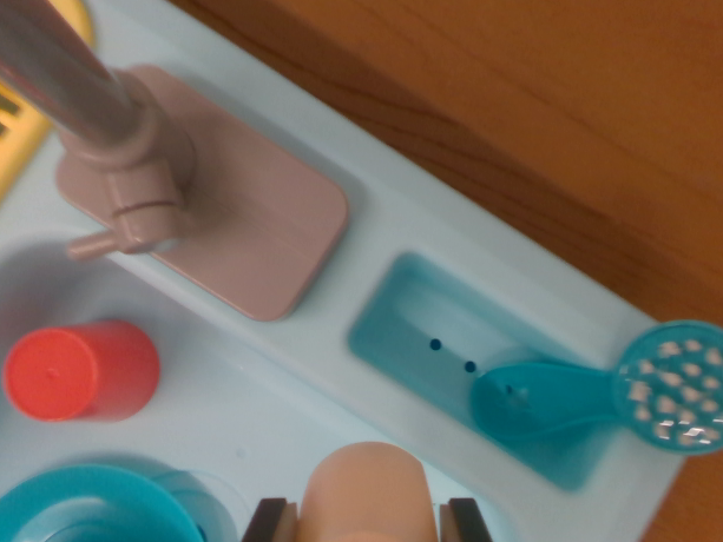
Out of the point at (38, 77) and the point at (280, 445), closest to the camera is the point at (38, 77).
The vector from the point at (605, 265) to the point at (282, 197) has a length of 18.4 cm.
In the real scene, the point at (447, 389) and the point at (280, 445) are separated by 7.2 cm, point to point.
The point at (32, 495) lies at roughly 28.2 cm from the camera.
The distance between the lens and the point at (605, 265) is 34.1 cm.
